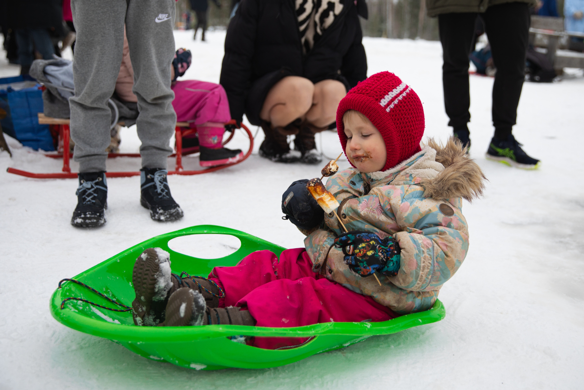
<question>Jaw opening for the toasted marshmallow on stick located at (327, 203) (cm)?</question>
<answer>Approximately 3.3 centimetres</answer>
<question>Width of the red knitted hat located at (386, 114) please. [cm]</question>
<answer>Approximately 19.4 centimetres</answer>
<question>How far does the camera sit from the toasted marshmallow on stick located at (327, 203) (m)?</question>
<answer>Approximately 1.323 metres</answer>
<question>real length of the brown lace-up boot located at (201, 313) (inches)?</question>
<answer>Approximately 6.3 inches</answer>
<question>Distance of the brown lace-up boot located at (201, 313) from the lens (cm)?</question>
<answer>Approximately 115.0 centimetres</answer>
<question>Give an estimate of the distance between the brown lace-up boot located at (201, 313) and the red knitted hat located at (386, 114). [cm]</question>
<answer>Approximately 56.9 centimetres</answer>
